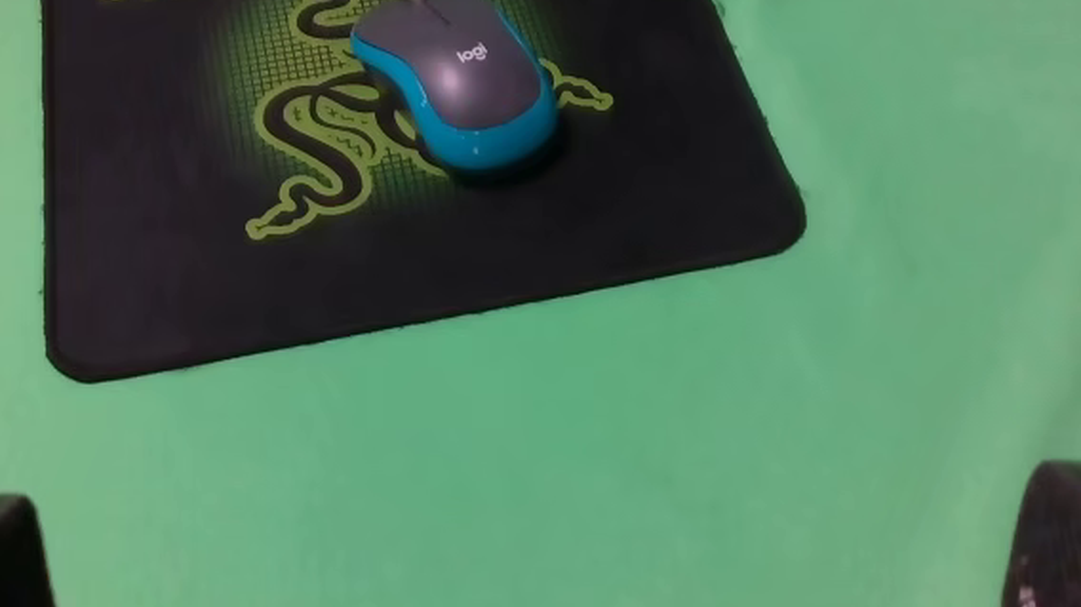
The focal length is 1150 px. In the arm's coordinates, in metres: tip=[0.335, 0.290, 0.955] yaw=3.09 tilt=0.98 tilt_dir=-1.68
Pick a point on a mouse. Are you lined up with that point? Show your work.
Mouse: at (457, 77)
Spot straight below the gripper: below the picture
Gap right in the picture ≈ 0.006 m
Gap up in the picture ≈ 0.247 m
Picture right, in the arm's axes = (cos(yaw), sin(yaw)) = (cos(3.09), sin(3.09)) = (-0.999, 0.052)
Picture up, in the arm's axes = (-sin(yaw), cos(yaw)) = (-0.052, -0.999)
Move = gap right · picture right + gap up · picture up = 0.006 · (-0.999, 0.052) + 0.247 · (-0.052, -0.999) = (-0.019, -0.246) m
Goal = tip + move = (0.335, 0.290) + (-0.019, -0.246) = (0.316, 0.044) m
Distance to move = √((-0.019)² + (-0.246)²) = 0.247 m
Lined up (within 0.02 m)? 0.247 ≥ 0.02, so no
